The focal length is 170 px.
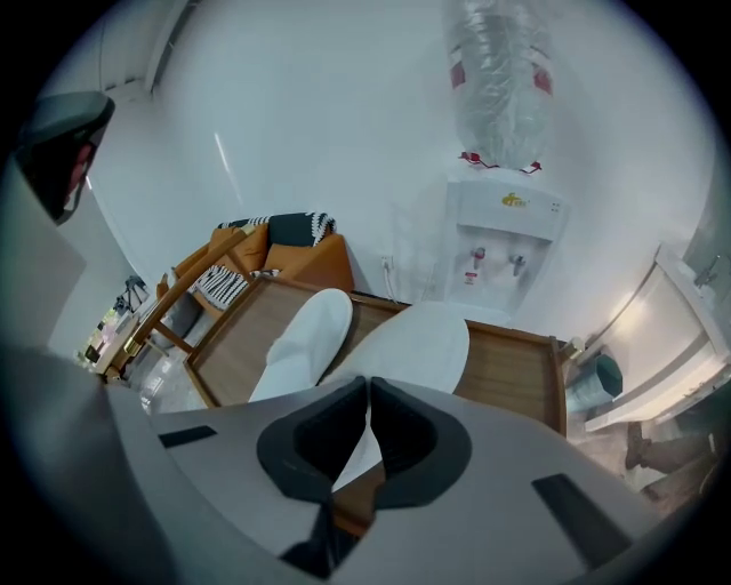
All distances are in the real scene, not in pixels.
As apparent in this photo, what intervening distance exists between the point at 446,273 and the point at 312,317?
395mm

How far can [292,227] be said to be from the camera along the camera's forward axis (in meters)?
0.933

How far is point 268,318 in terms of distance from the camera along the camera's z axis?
32.5cm

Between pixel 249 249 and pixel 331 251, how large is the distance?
607 millimetres

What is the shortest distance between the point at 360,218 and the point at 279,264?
0.549 meters

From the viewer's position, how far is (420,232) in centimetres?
71.8

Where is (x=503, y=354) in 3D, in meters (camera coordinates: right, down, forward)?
(0.190, 0.086, 0.201)

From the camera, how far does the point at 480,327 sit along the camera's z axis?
23.0 cm

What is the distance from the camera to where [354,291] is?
46.95 inches

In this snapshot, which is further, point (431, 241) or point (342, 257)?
point (342, 257)

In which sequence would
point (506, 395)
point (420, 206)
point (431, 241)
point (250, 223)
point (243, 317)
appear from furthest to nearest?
1. point (250, 223)
2. point (431, 241)
3. point (420, 206)
4. point (243, 317)
5. point (506, 395)

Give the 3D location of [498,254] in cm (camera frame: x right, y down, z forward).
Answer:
(33.0, -10.2, 37.3)

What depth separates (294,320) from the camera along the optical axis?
290mm

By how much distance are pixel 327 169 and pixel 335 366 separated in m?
0.832

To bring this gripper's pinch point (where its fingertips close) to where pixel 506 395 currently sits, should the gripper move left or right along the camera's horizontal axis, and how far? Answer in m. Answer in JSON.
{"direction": "right", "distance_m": 0.181}

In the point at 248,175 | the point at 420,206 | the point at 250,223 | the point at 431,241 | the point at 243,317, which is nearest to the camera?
the point at 243,317

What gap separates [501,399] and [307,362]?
10.20 inches

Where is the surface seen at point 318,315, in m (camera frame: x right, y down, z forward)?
(-0.082, 0.035, 0.268)

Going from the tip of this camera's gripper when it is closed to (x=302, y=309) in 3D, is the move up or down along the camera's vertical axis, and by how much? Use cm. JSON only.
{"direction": "up", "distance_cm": 2.6}

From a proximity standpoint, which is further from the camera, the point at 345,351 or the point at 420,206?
the point at 420,206

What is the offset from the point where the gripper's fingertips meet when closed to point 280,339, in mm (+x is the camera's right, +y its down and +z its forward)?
(-116, 10, 111)

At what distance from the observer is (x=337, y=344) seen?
25.1cm

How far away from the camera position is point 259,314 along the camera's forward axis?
336 millimetres

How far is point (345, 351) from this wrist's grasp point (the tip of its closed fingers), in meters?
0.153

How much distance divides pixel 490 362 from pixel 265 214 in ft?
4.639

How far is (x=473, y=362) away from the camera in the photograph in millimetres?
205

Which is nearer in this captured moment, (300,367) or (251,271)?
(300,367)
